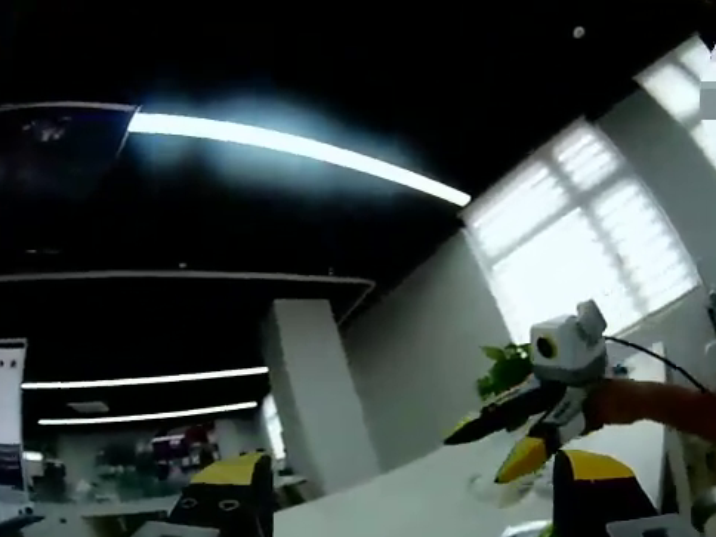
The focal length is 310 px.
> What's the depth of the point at x=534, y=230 in this frame?
2.4 metres
> What's the depth of the point at x=633, y=102 in this frame?
1.6 metres
> What's the depth of the point at x=167, y=456 in this frame?
3.6 metres
> What's the depth of the point at x=160, y=419 in this frame?
4.5 metres
> What's the depth of the point at x=275, y=428 in this frame?
5.0 metres
> What's the depth of the point at x=318, y=416 in this frame?
2.7 metres
> Tell me the distance between the camera and the point at x=176, y=446.
3.8 metres
